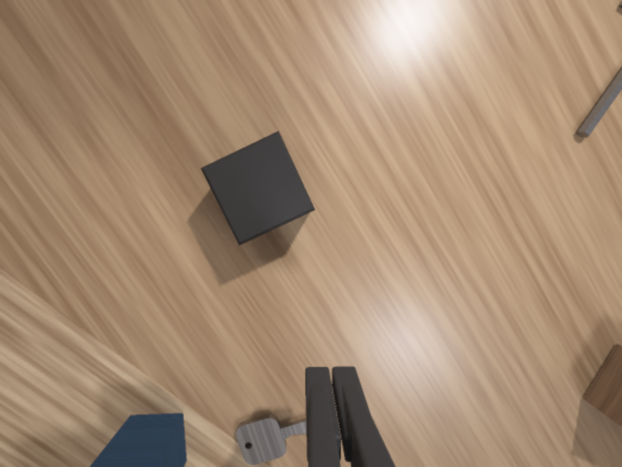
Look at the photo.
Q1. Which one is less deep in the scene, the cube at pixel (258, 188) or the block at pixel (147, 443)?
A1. the cube

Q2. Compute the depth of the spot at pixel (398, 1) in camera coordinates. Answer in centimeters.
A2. 15.7 cm

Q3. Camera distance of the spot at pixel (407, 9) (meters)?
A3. 0.157 m

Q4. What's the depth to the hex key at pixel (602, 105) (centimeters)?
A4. 15.9 cm

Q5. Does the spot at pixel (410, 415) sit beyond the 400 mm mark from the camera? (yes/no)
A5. no

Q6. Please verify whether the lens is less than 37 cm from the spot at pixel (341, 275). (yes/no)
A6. yes

